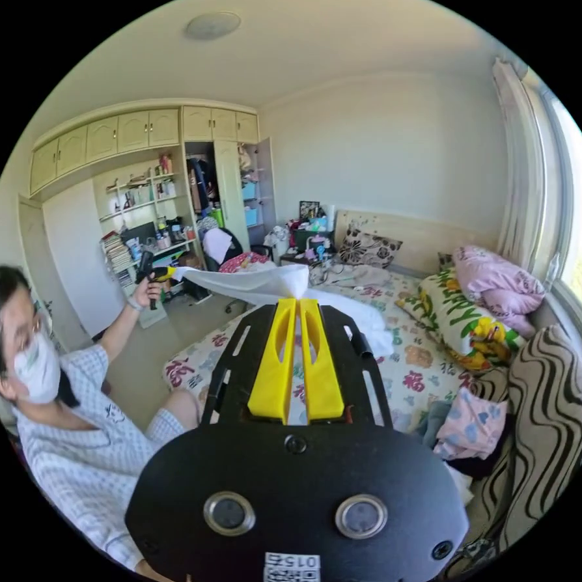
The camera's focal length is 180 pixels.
**Question:** i need the depth for pixel (446, 208)
(in metres) Answer in JSON.
**Answer:** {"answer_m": 1.36}

**Question:** Work out how far pixel (250, 230) is from the camera's viewpoint. (in metres) Answer in JSON.
**Answer:** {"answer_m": 3.08}

**Question:** Between pixel (255, 240) and pixel (250, 230), what's the distance? (in metres) Answer in JSON.
**Answer:** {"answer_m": 0.20}

**Question:** What's the z-distance of pixel (255, 240) from the camera? (in metres) Answer in JSON.
**Answer:** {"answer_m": 3.11}

**Question:** Find the depth of pixel (317, 265). (in metres) Answer in JSON.
**Answer:** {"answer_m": 2.09}

**Question:** So how far is pixel (409, 228) from pixel (177, 165)? (in metres) Answer in JSON.
**Answer:** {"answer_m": 3.04}

**Question:** Depth check: which is nearer the camera, pixel (177, 165) or pixel (409, 228)? Answer in JSON.
**Answer:** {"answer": "pixel (409, 228)"}

